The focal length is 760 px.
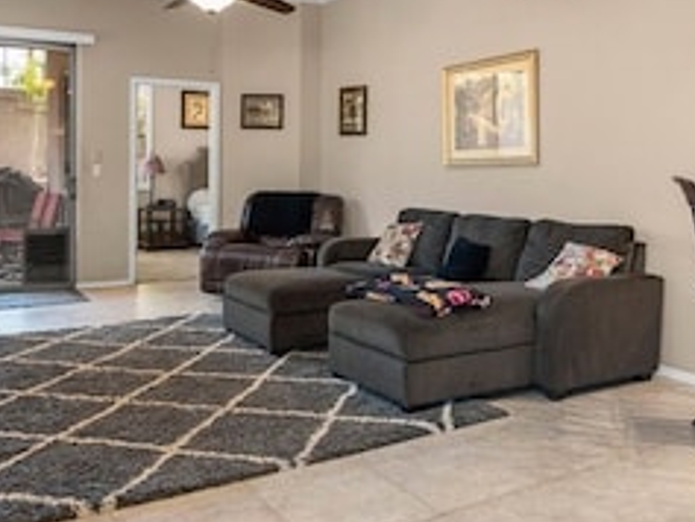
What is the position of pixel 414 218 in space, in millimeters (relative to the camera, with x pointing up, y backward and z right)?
(362, -6020, 539)

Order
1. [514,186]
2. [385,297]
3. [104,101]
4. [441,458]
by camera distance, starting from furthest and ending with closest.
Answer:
[104,101] → [514,186] → [385,297] → [441,458]

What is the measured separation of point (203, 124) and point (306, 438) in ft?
22.9

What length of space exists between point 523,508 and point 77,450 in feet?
5.98

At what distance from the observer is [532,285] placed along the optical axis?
4590 millimetres

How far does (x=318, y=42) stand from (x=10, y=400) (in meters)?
5.05

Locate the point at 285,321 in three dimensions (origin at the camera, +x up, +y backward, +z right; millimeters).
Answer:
(-350, -4839, -378)

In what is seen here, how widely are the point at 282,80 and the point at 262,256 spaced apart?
2180 millimetres

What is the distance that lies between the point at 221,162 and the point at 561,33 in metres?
3.83

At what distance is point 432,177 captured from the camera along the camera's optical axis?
20.9ft

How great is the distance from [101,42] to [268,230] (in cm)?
238

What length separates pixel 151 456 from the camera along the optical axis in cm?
327

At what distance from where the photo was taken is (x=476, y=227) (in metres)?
5.44

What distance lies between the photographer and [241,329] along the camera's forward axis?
5.18 m

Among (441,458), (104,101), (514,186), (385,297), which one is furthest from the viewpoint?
(104,101)

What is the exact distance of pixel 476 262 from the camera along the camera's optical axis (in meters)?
5.15

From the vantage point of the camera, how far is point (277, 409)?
3842mm

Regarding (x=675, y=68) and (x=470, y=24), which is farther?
(x=470, y=24)

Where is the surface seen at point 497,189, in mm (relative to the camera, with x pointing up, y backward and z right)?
(564, -5703, 1132)

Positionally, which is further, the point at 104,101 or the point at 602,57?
the point at 104,101

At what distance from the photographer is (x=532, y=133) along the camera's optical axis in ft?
17.3

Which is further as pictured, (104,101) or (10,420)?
(104,101)

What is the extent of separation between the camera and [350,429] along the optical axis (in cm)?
357
